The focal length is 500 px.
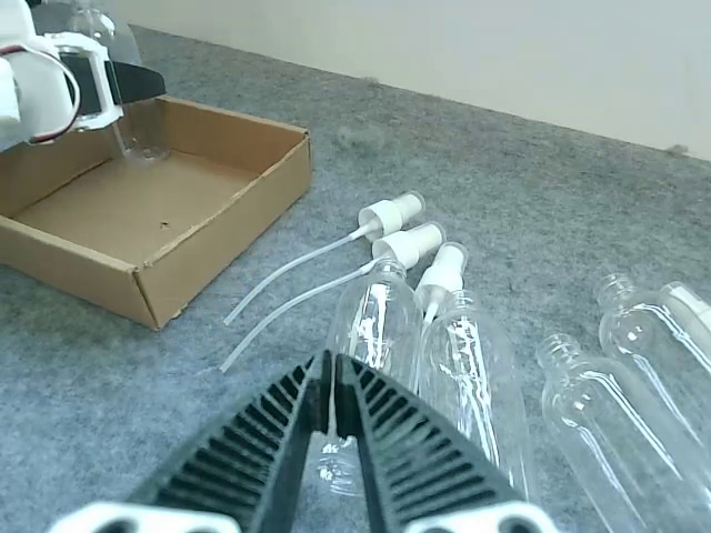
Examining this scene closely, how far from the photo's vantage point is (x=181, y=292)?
25.0 centimetres

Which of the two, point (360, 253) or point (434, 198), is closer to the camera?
point (360, 253)

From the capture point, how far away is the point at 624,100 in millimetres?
391

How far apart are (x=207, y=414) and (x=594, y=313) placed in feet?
0.661

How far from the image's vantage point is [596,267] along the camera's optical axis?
295 millimetres

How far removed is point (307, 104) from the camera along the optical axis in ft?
1.443

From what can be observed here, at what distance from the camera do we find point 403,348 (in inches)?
9.69

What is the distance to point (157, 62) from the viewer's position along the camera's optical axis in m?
0.500

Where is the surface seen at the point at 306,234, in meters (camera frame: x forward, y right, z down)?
(0.309, -0.038, -0.020)

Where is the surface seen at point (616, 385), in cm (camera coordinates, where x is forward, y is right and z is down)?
(23.5, 11.6, 5.6)

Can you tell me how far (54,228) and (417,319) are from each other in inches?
8.81

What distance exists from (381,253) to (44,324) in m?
0.177

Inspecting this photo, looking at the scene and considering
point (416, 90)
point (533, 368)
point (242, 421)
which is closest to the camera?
point (242, 421)

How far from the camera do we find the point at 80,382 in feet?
0.748

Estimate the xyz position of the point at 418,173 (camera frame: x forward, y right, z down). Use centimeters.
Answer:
(36.4, 3.7, -6.8)

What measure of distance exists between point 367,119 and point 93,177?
0.212 meters

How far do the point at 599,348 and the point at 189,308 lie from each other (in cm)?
21.0

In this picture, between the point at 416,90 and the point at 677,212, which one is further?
the point at 416,90

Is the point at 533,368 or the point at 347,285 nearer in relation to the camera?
the point at 533,368

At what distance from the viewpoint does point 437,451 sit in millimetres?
92

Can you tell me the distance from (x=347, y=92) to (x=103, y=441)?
35.5 cm

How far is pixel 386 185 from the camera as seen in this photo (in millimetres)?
352

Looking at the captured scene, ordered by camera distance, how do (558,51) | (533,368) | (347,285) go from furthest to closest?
(558,51) > (347,285) > (533,368)
